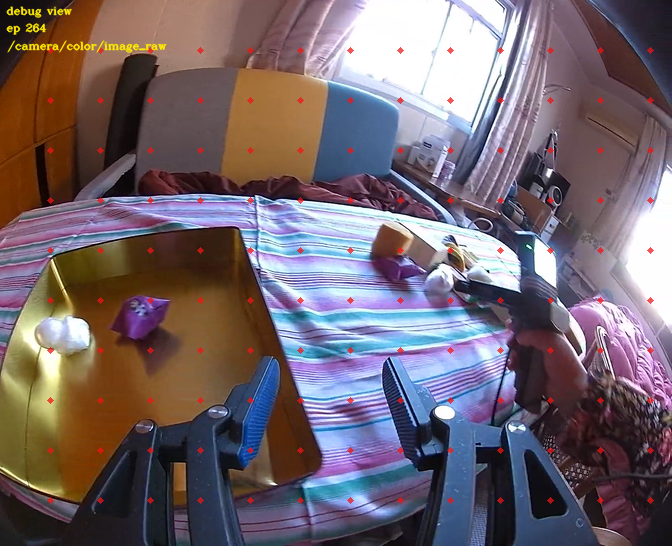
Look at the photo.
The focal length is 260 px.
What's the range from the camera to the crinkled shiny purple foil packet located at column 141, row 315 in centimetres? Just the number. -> 18.4
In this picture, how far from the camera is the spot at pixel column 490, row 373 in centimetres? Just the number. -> 28.0
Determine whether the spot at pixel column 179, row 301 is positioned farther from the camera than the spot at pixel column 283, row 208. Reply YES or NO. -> NO
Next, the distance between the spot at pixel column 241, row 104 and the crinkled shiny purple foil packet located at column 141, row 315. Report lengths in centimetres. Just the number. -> 93.8
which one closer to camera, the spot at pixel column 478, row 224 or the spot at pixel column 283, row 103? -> spot at pixel column 283, row 103
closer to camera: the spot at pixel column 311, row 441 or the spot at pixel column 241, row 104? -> spot at pixel column 311, row 441
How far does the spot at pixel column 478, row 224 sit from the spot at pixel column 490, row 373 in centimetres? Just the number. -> 121.3
